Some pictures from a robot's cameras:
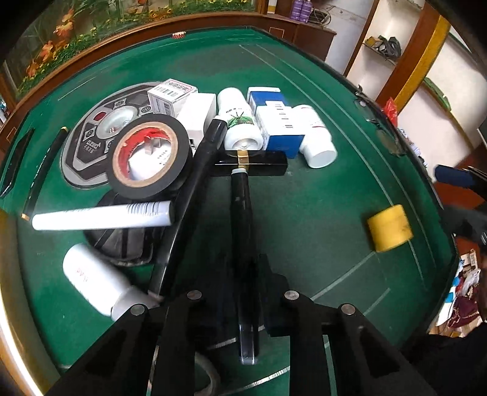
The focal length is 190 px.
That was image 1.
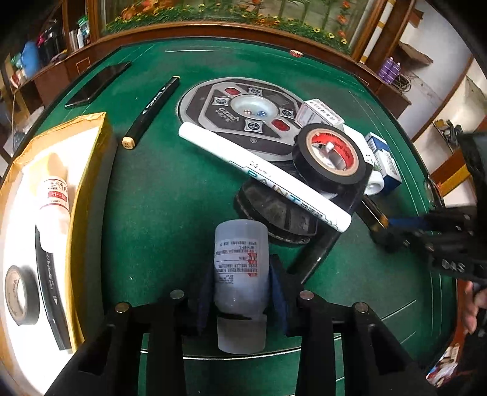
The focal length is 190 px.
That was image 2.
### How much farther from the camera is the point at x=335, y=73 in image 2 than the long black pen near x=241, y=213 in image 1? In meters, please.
0.271

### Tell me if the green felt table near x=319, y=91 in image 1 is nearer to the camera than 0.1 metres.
Nope.

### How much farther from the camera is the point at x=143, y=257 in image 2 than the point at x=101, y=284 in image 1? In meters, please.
0.032

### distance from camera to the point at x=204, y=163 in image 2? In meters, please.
0.164

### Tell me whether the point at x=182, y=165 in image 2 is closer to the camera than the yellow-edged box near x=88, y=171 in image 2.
Nope.

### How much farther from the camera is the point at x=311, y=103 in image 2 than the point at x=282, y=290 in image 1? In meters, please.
0.104

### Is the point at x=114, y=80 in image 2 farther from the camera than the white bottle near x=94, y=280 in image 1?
Yep.

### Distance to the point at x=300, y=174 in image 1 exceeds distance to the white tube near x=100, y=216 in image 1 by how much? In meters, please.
0.073

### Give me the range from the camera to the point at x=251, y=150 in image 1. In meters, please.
0.151

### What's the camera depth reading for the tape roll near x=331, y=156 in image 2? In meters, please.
0.133

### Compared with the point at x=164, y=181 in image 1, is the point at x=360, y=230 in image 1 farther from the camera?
Yep.

